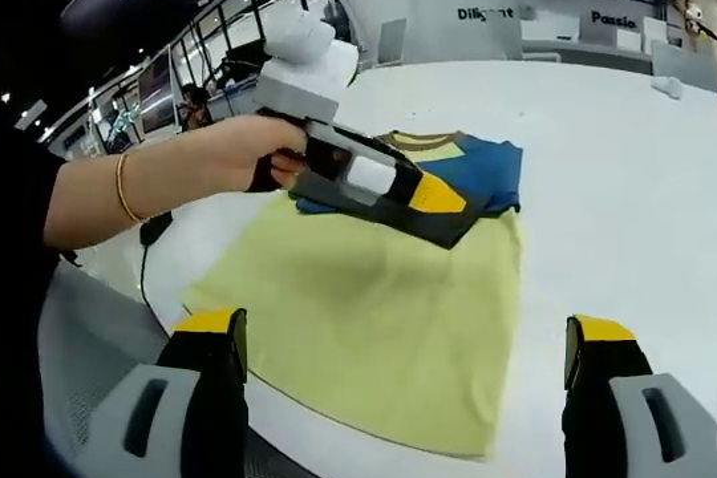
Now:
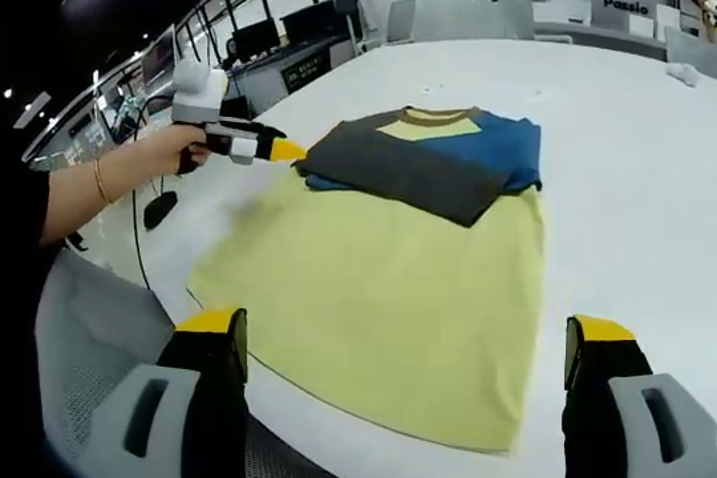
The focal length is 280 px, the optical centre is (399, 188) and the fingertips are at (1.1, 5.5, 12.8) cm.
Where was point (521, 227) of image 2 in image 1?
[499, 248]
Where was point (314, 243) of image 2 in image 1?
[303, 264]
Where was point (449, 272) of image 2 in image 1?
[429, 291]
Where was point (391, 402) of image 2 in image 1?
[372, 408]
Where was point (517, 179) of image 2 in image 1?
[496, 202]
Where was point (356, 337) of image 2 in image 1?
[342, 350]
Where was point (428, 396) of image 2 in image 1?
[407, 404]
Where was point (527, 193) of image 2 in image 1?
[506, 215]
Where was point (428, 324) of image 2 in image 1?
[409, 339]
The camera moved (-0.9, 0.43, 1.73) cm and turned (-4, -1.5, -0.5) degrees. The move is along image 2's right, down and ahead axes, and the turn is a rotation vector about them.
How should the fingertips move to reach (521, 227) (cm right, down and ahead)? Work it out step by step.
Match in image 1: (499, 248)
Lens distortion: too large to triangulate
Depth ≈ 23.9 cm
Right of the camera ≈ 11.2 cm
Down from the camera ≈ 3.6 cm
Offset = (right, down, depth) - fingertips = (11.2, 3.6, 23.9) - (1.1, 5.5, 12.8) = (10.1, -1.9, 11.1) cm
Between the fingers? no
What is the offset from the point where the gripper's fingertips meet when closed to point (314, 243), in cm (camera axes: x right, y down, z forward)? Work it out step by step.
Match in image 1: (303, 264)
Lens distortion: small
With the camera's turn undone = (303, 264) rotated by (4, 1.5, 0.5) degrees = (312, 242)
Disparity in x = 312 - 314 = -2 px, too small to triangulate
Depth ≈ 27.6 cm
Right of the camera ≈ -8.9 cm
Down from the camera ≈ 5.7 cm
Offset = (right, down, depth) - fingertips = (-8.9, 5.7, 27.6) - (1.1, 5.5, 12.8) = (-10.0, 0.2, 14.8) cm
Between the fingers? no
